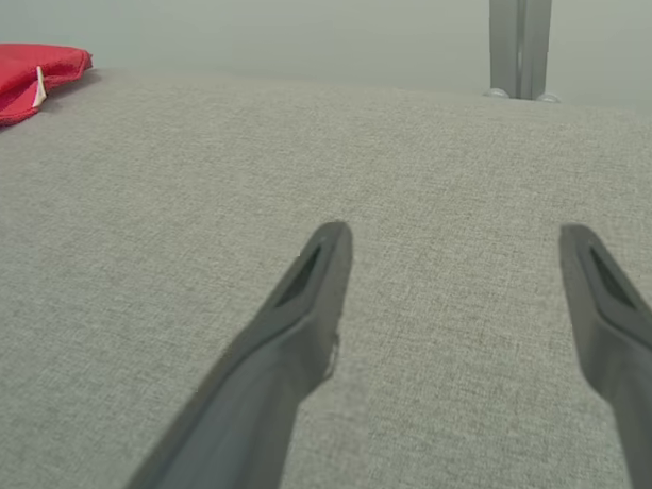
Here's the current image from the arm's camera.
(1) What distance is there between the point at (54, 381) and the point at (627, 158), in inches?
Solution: 12.1
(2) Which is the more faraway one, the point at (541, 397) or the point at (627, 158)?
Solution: point at (627, 158)
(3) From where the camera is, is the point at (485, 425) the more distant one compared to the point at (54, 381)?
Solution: no
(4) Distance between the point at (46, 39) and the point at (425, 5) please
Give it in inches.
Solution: 28.3
